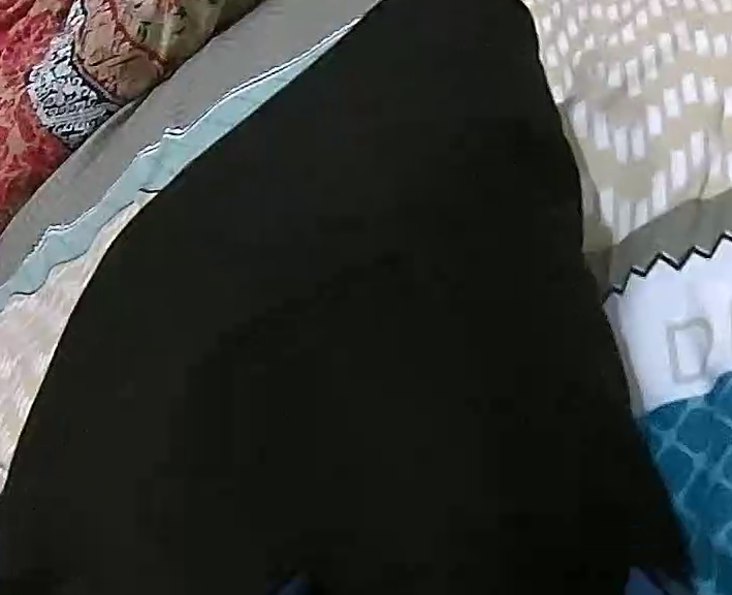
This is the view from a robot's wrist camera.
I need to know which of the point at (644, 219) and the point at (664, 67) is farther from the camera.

Ranking the point at (644, 219) and the point at (664, 67) by depth, the farther comes out as the point at (664, 67).

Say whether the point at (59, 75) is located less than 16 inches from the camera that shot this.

No

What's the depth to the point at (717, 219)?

The distance between the lens and the point at (717, 219) is 7.7 inches.

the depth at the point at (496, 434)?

From the viewpoint of this photo, the point at (496, 434) is 5.9 inches away.

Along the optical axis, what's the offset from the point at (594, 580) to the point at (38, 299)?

Depth-wise, the point at (38, 299) exceeds the point at (594, 580) by 19.1 inches.

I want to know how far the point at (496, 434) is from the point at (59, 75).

The segment joining the point at (496, 434) and the point at (59, 75) has a length of 30.8 inches.

